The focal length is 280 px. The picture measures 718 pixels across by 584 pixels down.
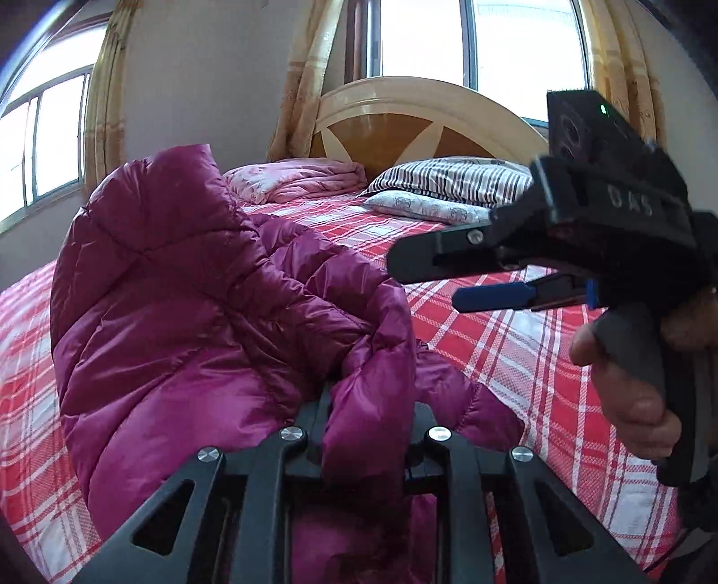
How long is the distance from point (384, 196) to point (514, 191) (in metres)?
0.34

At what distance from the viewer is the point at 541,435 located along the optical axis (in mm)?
149

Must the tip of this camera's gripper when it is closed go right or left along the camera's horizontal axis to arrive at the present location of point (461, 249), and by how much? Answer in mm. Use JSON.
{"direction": "right", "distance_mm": 42}

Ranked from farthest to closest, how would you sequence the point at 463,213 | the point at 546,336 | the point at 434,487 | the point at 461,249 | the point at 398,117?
the point at 398,117 → the point at 463,213 → the point at 546,336 → the point at 461,249 → the point at 434,487

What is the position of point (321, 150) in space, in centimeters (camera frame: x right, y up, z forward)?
(-20.7, 78.5, 120.7)

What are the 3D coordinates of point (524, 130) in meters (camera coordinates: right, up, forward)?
(0.524, 0.582, 0.657)

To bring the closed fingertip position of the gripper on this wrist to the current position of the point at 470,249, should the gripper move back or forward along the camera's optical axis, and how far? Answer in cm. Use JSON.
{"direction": "back", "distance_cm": 2.2}

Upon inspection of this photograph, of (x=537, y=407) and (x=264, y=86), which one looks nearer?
(x=537, y=407)

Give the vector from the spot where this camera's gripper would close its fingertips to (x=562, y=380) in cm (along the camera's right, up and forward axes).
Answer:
(17.5, -2.7, 6.3)

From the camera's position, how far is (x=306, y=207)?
72.3 cm

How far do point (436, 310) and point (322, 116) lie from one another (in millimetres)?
1287

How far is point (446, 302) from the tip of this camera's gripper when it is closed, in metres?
0.20

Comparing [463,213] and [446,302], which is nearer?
[446,302]

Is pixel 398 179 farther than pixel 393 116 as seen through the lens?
No

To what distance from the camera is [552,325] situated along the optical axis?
266 millimetres

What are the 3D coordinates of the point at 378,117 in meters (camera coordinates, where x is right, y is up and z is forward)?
(0.064, 0.794, 0.953)

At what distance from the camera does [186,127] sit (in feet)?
4.16

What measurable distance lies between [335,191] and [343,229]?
0.46m

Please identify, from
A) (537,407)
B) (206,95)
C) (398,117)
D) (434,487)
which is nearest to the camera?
(434,487)

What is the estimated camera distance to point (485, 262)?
109mm

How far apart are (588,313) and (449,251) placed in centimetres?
32.2

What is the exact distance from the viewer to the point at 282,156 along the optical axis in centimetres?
126.4

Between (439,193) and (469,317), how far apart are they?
52.2cm

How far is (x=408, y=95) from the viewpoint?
833 mm

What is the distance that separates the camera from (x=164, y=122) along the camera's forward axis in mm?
1129

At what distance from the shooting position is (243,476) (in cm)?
6.7

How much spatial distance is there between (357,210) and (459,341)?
1.778ft
